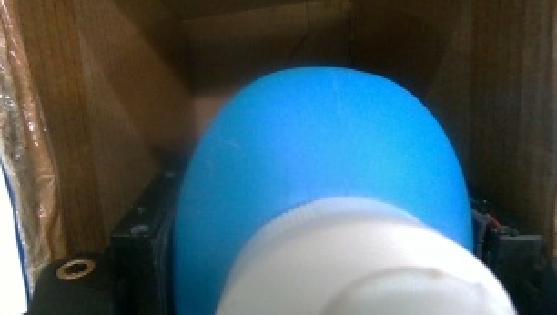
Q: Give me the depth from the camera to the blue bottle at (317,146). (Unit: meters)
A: 0.068m
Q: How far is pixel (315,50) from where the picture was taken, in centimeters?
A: 22.0cm
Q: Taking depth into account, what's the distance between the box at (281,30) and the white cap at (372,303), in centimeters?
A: 19.1cm
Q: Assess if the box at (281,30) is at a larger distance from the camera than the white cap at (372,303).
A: yes
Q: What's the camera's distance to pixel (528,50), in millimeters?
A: 76mm
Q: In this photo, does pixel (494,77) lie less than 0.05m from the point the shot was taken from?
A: no
